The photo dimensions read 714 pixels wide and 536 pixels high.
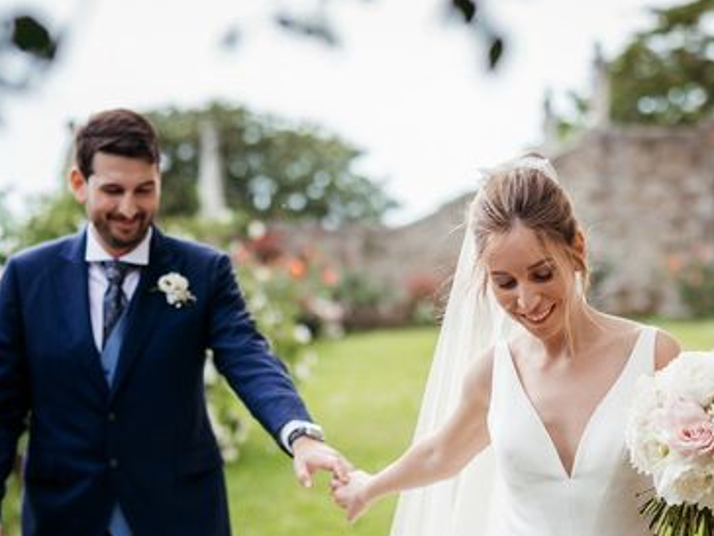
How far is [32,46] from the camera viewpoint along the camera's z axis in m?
1.23

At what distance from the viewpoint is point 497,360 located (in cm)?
336

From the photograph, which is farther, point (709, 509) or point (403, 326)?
point (403, 326)

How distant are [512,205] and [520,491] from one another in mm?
684

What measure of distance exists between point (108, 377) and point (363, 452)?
5667 mm

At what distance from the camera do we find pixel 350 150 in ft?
83.7

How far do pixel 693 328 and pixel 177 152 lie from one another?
13.6 m

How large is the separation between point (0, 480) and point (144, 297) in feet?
1.95

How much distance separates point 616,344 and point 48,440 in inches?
57.8

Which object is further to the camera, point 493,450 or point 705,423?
point 493,450

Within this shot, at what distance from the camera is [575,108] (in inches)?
1124

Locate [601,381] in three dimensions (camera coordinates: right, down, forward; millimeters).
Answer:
(579, 269, 3178)

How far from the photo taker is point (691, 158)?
18.8m

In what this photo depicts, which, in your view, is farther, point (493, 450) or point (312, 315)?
point (312, 315)

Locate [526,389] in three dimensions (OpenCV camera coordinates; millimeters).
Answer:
(412, 295, 3255)

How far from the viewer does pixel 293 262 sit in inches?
490

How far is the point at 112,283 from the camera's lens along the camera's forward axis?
355 centimetres

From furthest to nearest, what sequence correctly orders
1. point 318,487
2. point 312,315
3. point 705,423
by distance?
point 312,315
point 318,487
point 705,423

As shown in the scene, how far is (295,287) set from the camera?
12867 millimetres

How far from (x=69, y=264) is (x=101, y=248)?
0.30 ft

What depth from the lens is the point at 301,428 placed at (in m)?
3.49

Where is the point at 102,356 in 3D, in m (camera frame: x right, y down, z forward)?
(-0.66, 0.23, 3.50)

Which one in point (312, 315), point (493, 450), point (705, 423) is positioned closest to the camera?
point (705, 423)
